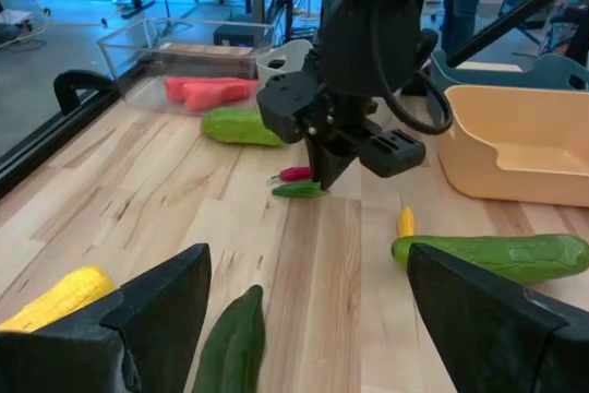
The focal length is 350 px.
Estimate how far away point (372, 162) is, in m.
0.286
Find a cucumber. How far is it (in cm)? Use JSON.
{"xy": [543, 257], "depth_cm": 28.9}
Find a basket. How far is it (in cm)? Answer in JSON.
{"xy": [531, 142], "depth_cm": 47.0}
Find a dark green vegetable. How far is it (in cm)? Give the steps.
Position in the image: (233, 347)
Opposite edges: (208, 335), (263, 346)
Size in the image = √((263 − 208)² + (346 − 335)²) = 56 px
Physical size ≈ 4.1 cm
Distance = focal length × physical size ÷ size in the image = 350 × 4.1 ÷ 56 = 25.6 cm
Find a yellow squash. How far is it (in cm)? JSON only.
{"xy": [85, 284], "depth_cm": 26.7}
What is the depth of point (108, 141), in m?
0.490
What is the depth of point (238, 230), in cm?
36.3
